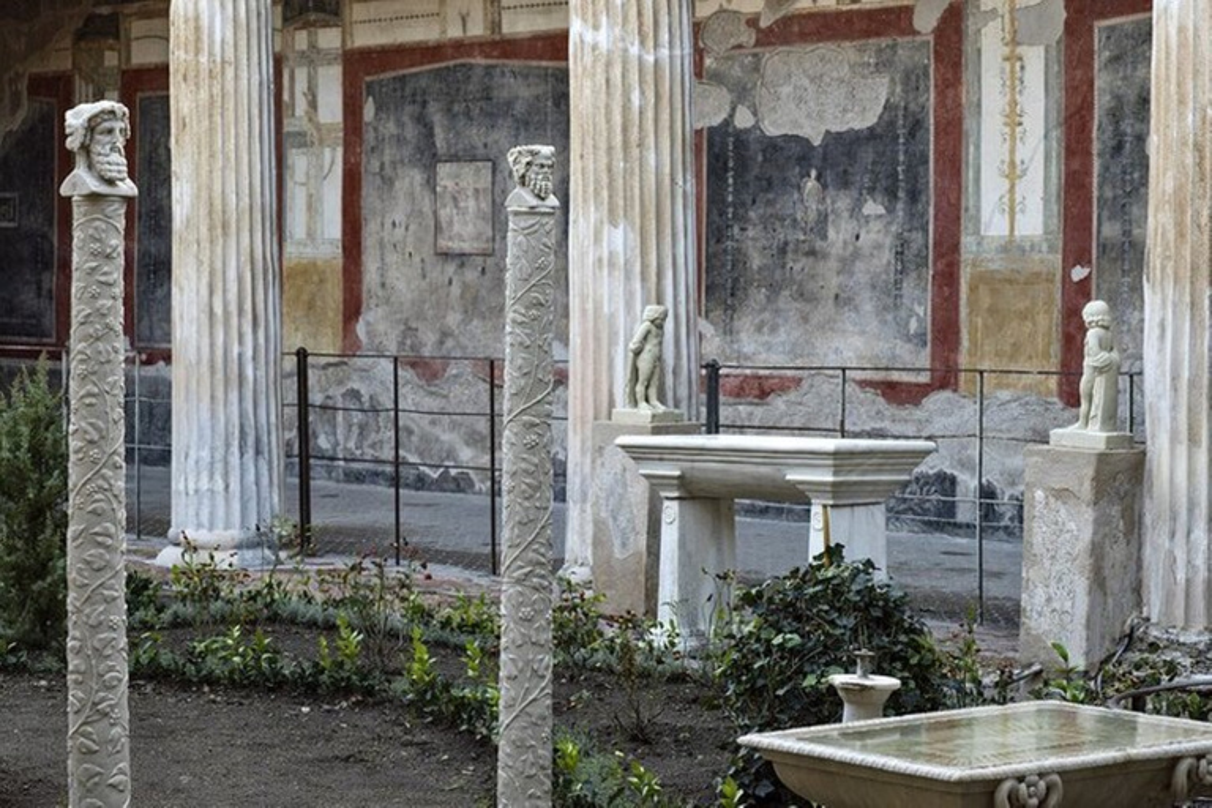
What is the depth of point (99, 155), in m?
8.08
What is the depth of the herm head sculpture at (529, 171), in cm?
884.3
